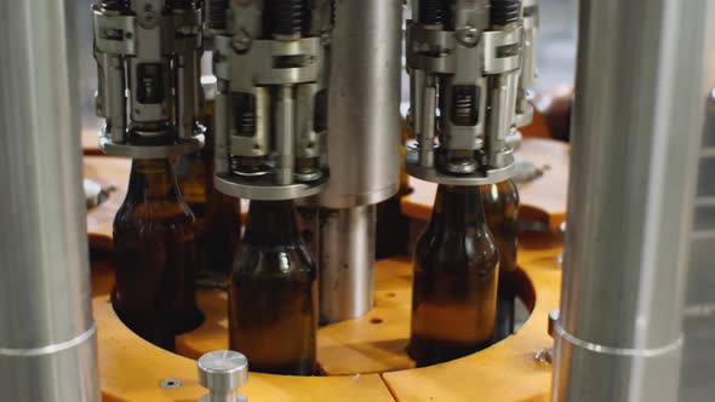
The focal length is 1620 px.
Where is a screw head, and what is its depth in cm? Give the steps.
Position in the image: (223, 369)
Opposite edges: (199, 371), (247, 369)
Apparent span = √((247 − 199)² + (371 − 369)²) = 48 px
True span ≈ 3.1 cm
Distance = focal length × true span ÷ apparent span = 1620 × 3.1 ÷ 48 = 104.6 cm
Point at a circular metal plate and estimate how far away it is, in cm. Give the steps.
Position in the image: (267, 188)
Opposite edges: (216, 187), (322, 189)
Apparent span = √((322 − 216)² + (189 − 187)²) = 106 px
True span ≈ 7.1 cm
Distance = focal length × true span ÷ apparent span = 1620 × 7.1 ÷ 106 = 108.5 cm
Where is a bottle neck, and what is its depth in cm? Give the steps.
Position in the image: (153, 181)
Opposite edges: (131, 174), (177, 188)
Apparent span = √((177 − 131)² + (188 − 174)²) = 48 px
True span ≈ 3.7 cm
Distance = focal length × true span ÷ apparent span = 1620 × 3.7 ÷ 48 = 124.9 cm
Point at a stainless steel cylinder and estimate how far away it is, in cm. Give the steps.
Position in the image: (347, 263)
Opposite edges: (342, 320), (349, 208)
Apparent span = √((349 − 342)² + (320 − 208)²) = 112 px
True span ≈ 8.7 cm
Distance = focal length × true span ÷ apparent span = 1620 × 8.7 ÷ 112 = 125.8 cm
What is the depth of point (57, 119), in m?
0.978
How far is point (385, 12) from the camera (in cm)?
116.5
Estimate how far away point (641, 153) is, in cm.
98.0
